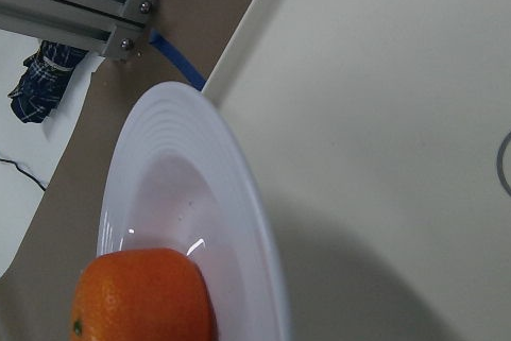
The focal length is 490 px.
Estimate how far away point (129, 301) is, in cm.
18.8
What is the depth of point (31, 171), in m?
0.75
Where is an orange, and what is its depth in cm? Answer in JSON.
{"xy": [141, 309], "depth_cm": 18.8}
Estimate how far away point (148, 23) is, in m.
0.38
